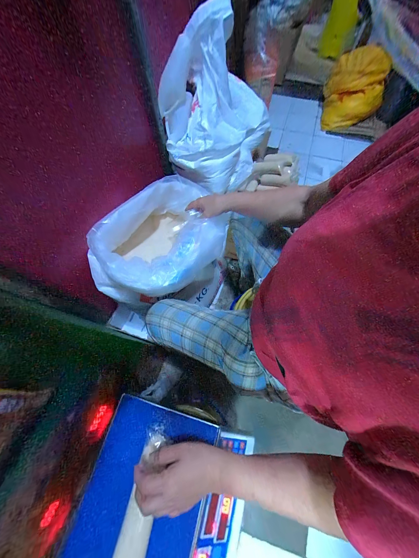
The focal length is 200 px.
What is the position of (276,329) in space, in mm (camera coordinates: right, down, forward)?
(108, 83, 329)

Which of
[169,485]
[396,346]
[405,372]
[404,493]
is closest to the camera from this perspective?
[404,493]

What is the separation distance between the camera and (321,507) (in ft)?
0.805

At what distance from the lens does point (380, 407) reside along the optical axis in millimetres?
173

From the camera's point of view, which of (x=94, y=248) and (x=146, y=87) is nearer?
(x=94, y=248)

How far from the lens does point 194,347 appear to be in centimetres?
47.2

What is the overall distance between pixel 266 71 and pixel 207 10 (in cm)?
81.8

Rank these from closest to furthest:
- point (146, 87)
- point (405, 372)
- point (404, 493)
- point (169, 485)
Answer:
point (404, 493), point (405, 372), point (169, 485), point (146, 87)

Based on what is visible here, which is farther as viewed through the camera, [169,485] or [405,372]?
[169,485]

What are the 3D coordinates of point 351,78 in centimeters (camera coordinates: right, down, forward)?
(87.0, -123.0, 123.7)

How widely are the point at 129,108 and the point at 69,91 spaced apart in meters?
0.170

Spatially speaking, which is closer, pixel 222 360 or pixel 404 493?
pixel 404 493

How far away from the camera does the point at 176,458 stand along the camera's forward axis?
1.009ft

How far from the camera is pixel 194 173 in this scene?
784mm

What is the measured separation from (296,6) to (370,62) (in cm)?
60.0

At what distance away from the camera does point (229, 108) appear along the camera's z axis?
2.773 ft

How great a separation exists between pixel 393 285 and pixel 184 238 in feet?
1.437

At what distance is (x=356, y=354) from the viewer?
22.2 centimetres

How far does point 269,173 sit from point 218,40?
0.459 m

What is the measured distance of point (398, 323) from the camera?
21.3cm

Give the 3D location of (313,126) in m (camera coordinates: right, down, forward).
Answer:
(0.733, -1.080, 1.427)

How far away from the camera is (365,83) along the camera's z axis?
47.98 inches

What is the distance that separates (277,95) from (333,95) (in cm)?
34.7
